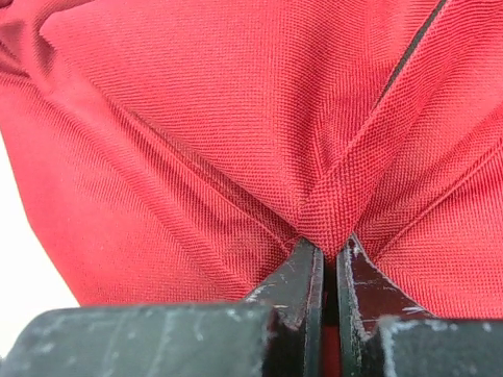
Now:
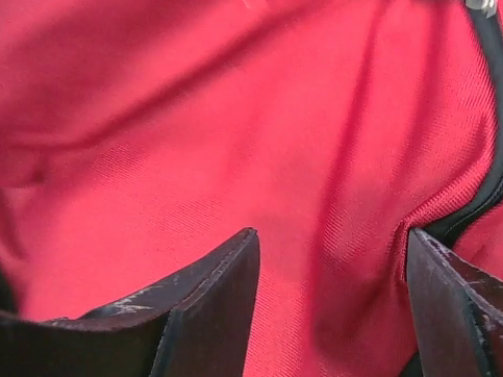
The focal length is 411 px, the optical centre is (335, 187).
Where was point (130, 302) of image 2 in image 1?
on the gripper
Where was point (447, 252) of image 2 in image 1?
on the gripper
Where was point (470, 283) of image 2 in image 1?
on the gripper
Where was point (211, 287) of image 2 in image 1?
on the gripper
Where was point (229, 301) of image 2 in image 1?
on the gripper
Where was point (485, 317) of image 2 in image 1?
on the gripper
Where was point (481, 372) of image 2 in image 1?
on the gripper
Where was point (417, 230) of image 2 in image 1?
on the gripper
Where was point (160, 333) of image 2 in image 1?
on the gripper
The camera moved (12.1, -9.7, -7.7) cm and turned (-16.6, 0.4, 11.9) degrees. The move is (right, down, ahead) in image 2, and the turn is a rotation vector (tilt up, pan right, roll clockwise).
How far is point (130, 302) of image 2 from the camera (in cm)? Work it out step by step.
Match in image 1: it moves with the camera, so can't triangulate
Depth by eye ≈ 8.1 cm
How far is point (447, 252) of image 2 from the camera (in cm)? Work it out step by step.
Match in image 1: it moves with the camera, so can't triangulate
Depth by eye ≈ 11.5 cm
